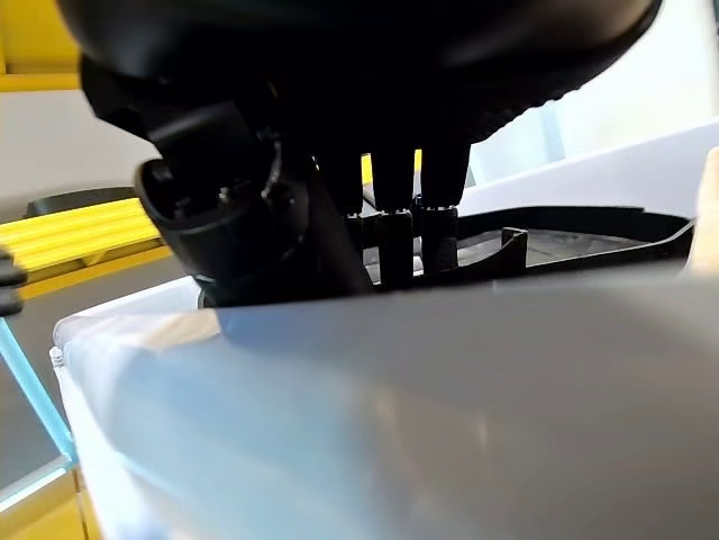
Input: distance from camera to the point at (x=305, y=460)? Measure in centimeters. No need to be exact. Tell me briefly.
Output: The distance from the camera to the point at (x=305, y=460) is 6 cm.
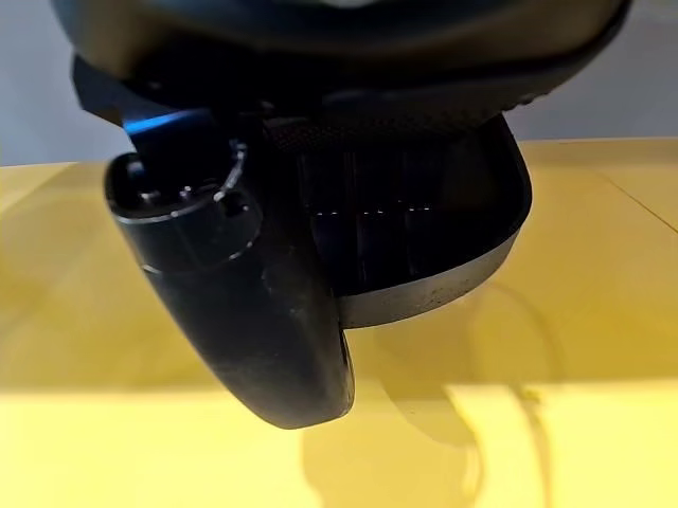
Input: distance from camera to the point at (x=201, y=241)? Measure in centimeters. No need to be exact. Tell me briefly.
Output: The distance from the camera to the point at (x=201, y=241) is 5 cm.
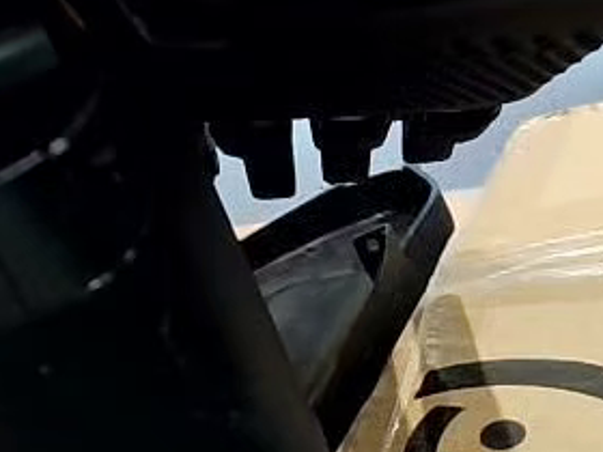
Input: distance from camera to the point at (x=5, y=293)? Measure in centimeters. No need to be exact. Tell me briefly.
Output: The distance from the camera to the point at (x=5, y=293) is 5 cm.
